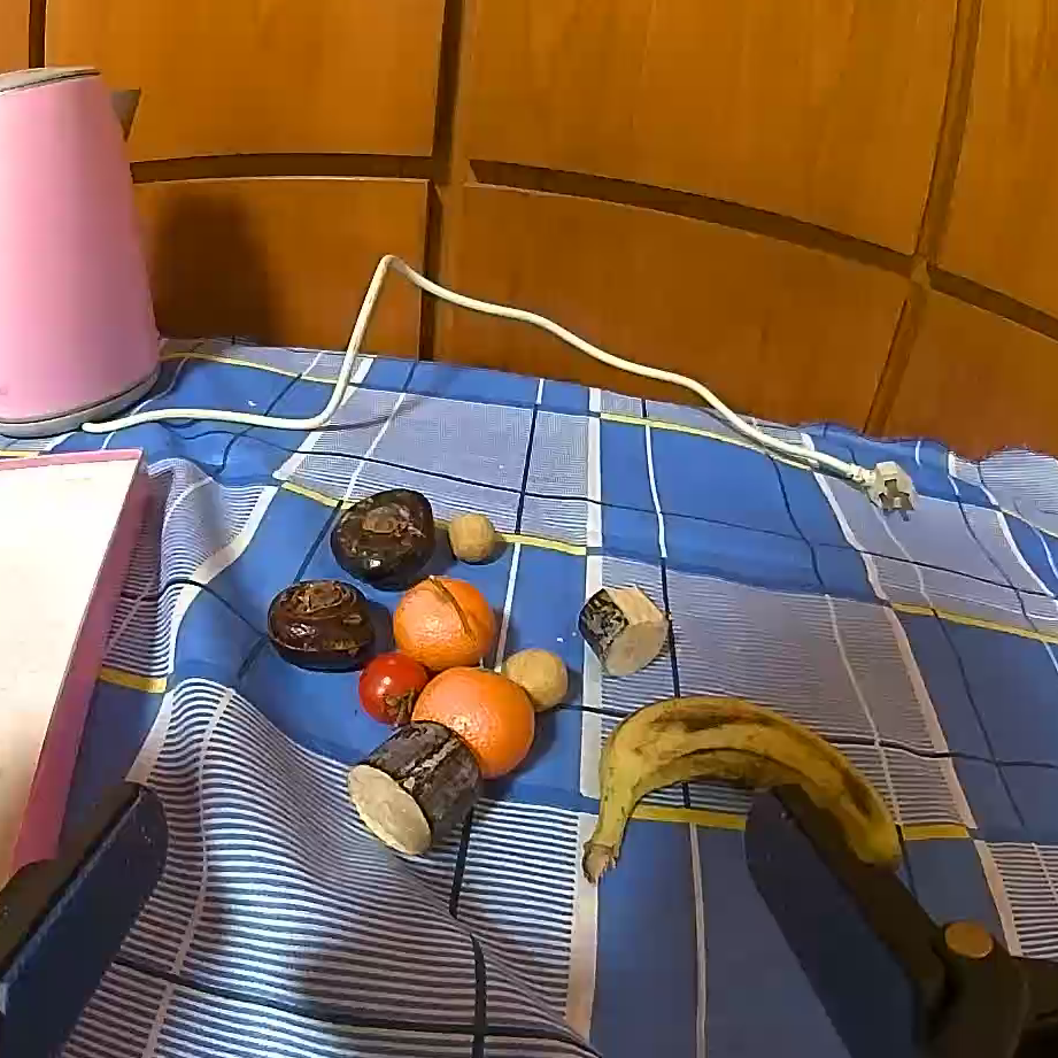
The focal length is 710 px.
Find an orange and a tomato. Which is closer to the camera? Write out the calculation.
Orange: pixel (479, 705), depth ≈ 22.3 cm
Tomato: pixel (390, 685), depth ≈ 24.5 cm
Compare the depths: 22.3 < 24.5
Answer: orange
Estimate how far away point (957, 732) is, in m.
0.267
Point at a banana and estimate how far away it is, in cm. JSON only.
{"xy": [671, 741], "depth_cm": 23.5}
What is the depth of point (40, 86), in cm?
28.9
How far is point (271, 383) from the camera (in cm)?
47.4
